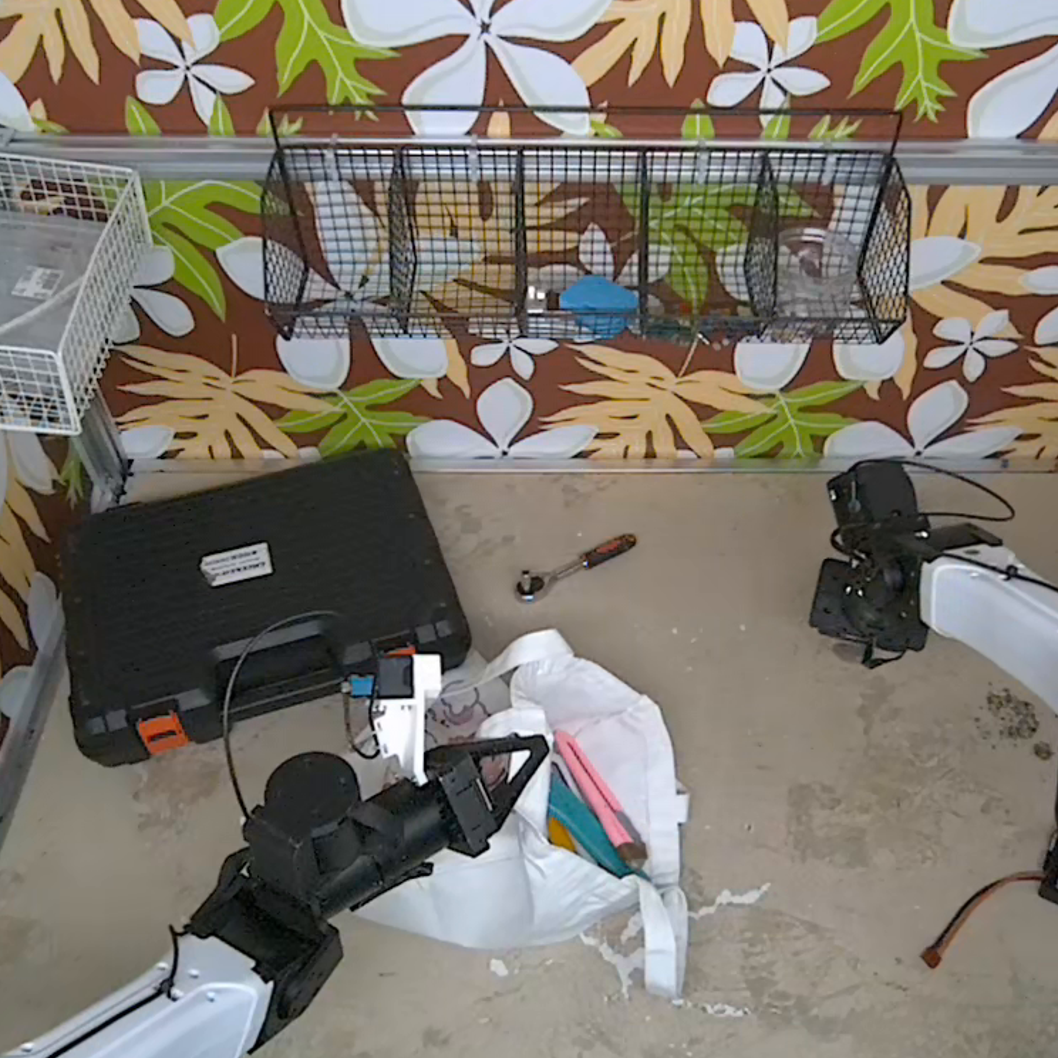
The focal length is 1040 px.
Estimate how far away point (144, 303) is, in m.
1.098
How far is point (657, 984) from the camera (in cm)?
80.1
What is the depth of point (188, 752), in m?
0.998
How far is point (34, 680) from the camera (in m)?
1.103
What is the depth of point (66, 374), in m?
0.783
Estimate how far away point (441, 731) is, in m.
0.985
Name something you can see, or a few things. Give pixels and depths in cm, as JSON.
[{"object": "black tool case", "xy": [188, 610], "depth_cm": 99.6}, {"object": "blue object in basket", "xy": [603, 306], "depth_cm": 96.1}, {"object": "black wire basket", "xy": [414, 248], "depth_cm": 100.7}]
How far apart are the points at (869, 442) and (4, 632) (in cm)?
97.7
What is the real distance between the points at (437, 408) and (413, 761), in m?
0.589
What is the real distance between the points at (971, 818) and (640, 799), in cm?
30.7
